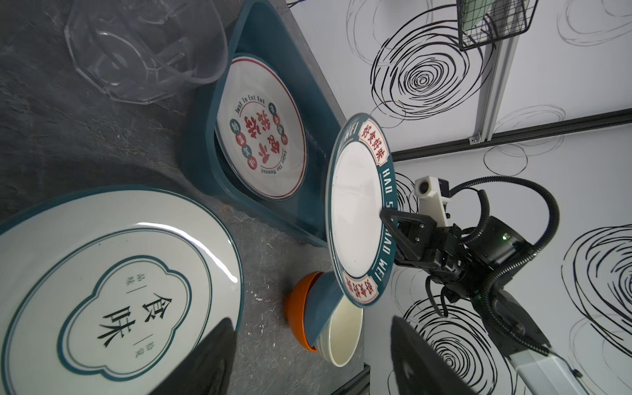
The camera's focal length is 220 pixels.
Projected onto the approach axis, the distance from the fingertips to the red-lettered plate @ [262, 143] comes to 0.272 m.
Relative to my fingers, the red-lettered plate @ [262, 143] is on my left.
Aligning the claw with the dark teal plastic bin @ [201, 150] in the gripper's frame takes 0.096 m to the left and 0.038 m up.
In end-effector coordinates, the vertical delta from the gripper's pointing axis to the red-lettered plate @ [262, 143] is 0.011 m up.
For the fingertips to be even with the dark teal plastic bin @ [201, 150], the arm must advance 0.131 m.
